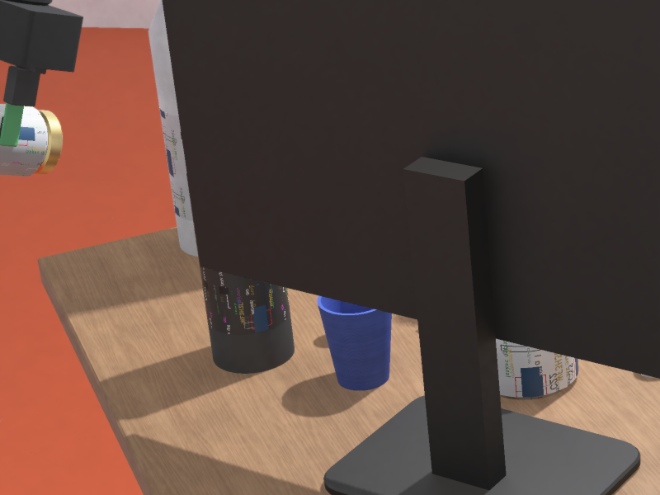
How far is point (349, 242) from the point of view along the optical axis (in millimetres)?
1688

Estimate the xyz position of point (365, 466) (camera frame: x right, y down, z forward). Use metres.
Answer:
(0.029, 0.179, 1.722)

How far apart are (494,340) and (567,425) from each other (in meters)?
0.171

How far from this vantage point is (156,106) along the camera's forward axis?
5.025m

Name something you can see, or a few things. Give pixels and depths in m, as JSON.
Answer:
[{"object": "cup", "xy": [357, 343], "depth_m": 1.828}]

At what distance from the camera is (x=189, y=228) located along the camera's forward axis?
2.128m

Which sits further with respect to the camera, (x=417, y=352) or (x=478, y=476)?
(x=417, y=352)

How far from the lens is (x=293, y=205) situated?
67.27 inches

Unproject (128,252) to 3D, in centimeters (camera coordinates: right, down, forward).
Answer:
(-20.8, 0.6, 216.3)

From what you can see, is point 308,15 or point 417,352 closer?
point 308,15

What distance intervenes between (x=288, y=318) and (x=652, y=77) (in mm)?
561

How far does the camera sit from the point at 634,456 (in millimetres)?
1693

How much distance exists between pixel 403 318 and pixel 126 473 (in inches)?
64.15

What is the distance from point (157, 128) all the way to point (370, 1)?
3357mm

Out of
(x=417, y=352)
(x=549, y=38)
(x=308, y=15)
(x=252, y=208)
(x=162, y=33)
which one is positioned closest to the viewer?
(x=549, y=38)

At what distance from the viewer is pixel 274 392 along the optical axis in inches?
73.59

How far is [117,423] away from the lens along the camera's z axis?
6.072ft

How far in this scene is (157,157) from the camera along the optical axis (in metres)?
4.743
